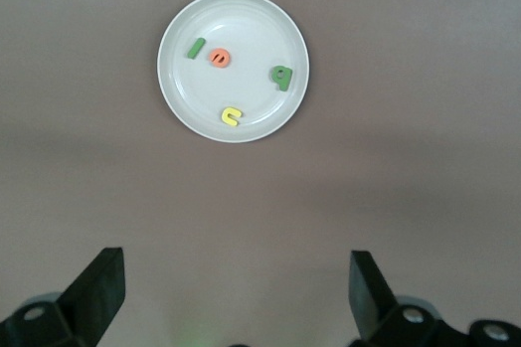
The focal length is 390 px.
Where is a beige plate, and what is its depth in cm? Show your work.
Location: (244, 28)
Edges: (156, 67), (309, 67)
Size in pixels = 309 − 156 = 153 px
Real size ≈ 20.1 cm
Depth = focal length × real size / size in pixels = 390 × 20.1 / 153 = 51.2 cm
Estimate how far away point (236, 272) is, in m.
0.599
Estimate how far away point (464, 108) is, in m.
0.541
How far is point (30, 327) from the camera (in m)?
0.100
